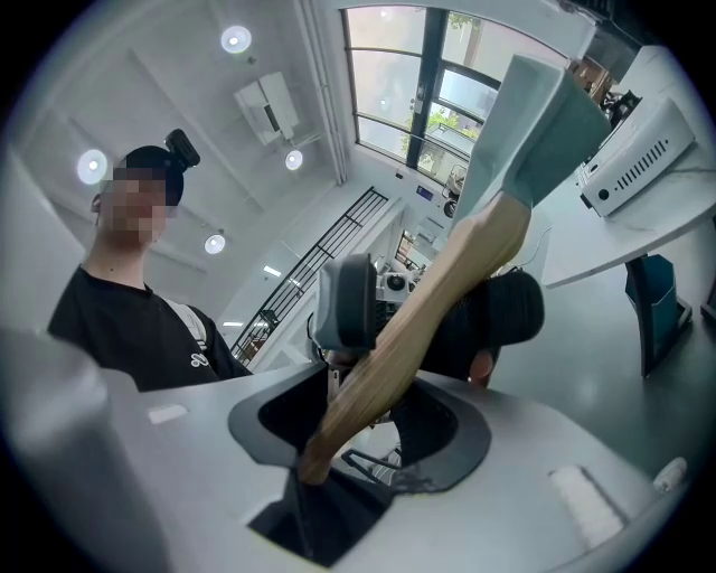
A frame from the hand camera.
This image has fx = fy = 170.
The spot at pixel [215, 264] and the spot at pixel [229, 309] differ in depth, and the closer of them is the spot at pixel [215, 264].
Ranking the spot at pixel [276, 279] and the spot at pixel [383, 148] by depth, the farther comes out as the spot at pixel [276, 279].
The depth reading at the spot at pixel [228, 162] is 3.1 m.
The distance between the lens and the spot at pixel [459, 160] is 2.8 m.
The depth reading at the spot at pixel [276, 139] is 3.5 m.
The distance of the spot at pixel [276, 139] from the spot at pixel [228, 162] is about 1.4 m.
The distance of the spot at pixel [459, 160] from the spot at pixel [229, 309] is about 8.8 m.
